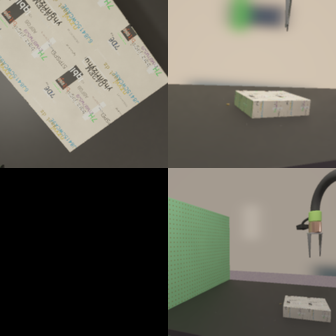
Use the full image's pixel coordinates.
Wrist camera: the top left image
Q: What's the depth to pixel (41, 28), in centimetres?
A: 36.8 centimetres from the camera.
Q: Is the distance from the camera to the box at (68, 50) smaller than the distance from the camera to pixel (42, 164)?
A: yes
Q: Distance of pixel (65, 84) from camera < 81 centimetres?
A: yes
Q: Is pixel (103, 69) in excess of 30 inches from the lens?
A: no
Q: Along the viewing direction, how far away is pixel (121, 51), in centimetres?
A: Roughly 36.8 centimetres from the viewpoint.
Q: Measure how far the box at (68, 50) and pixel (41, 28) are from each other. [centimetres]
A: Estimated: 4.2 centimetres.
